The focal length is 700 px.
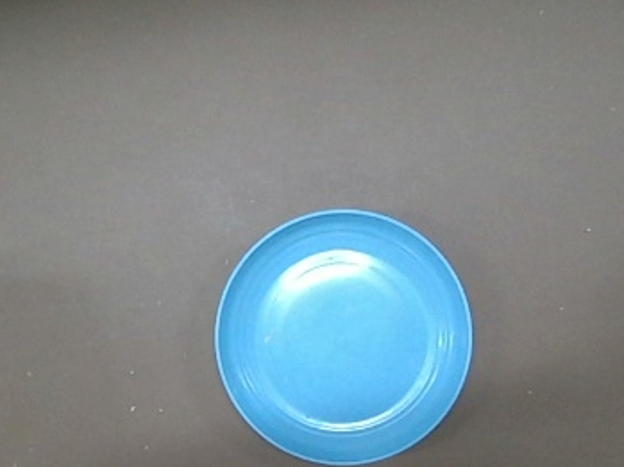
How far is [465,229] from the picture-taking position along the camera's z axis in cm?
56.9

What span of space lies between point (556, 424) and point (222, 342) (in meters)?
0.277

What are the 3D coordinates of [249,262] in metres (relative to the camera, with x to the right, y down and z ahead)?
(-0.049, 0.023, 0.537)

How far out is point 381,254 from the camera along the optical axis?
55.2cm

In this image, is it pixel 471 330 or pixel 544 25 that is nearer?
pixel 471 330

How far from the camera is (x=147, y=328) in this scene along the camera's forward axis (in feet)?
1.823

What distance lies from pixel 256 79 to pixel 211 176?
0.086m

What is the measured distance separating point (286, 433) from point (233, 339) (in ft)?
0.283

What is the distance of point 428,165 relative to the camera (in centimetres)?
57.2

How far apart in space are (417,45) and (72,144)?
0.291 meters

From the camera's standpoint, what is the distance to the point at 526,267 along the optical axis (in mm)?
567

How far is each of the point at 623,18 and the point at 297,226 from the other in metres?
0.310

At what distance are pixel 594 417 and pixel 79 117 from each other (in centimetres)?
48.4

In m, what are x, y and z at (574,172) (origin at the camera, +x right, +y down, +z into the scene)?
(0.210, -0.047, 0.575)

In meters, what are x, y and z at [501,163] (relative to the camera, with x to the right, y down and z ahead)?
(0.151, -0.055, 0.574)

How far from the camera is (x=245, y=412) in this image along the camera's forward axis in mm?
532

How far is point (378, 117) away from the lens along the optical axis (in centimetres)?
57.5

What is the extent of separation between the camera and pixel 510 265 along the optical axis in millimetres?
567

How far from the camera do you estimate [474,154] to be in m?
0.574

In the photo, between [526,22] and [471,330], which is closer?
[471,330]
